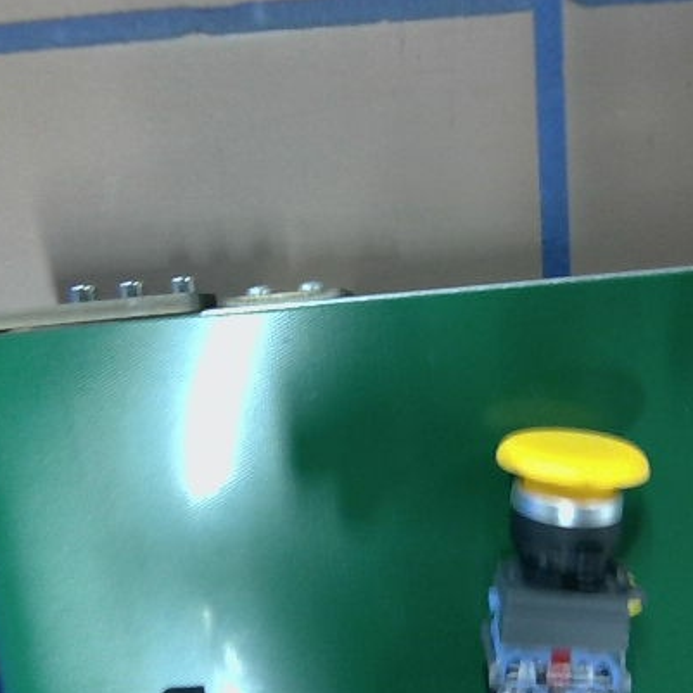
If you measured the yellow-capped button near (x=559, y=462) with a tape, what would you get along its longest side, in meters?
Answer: It comes to about 0.041 meters.
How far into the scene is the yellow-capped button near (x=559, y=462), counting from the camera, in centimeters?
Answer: The camera is 21.5 centimeters from the yellow-capped button near (x=559, y=462).
